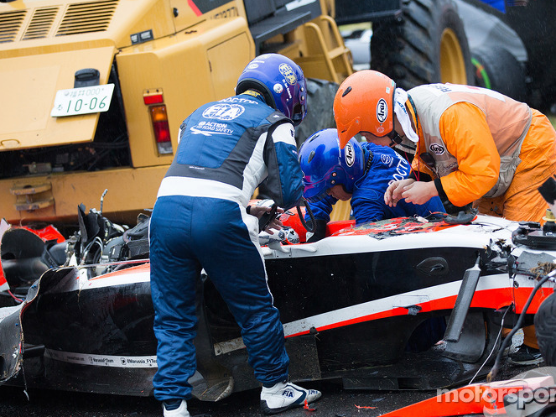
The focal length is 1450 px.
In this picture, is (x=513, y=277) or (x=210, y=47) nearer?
(x=513, y=277)

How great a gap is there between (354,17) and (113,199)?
6.27 m

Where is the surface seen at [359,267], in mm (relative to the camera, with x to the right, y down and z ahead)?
(401, 289, 7120)

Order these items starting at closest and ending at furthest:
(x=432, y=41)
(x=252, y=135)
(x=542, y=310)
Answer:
(x=542, y=310)
(x=252, y=135)
(x=432, y=41)

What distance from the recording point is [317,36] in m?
14.4

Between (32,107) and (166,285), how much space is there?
294cm

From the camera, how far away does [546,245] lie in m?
6.42

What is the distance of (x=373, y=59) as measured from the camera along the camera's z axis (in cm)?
1549

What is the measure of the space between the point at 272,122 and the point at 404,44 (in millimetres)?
8131

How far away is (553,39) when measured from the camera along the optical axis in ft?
67.0

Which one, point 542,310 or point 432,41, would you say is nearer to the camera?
point 542,310

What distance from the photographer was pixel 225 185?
6840 millimetres

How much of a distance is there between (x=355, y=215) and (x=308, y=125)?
341 cm

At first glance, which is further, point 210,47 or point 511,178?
point 210,47

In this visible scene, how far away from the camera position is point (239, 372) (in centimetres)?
766

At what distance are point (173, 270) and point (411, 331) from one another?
1220 millimetres

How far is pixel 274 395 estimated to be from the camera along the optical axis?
723cm

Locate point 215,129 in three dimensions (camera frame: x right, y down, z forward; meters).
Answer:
(-0.31, -0.39, 7.17)

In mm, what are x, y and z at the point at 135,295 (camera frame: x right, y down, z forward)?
(-746, 456, 7576)

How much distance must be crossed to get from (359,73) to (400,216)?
1.36m

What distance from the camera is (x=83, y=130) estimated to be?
9143 millimetres

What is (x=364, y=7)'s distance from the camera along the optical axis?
51.5 feet

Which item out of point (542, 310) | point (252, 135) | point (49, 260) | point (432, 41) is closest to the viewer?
point (542, 310)
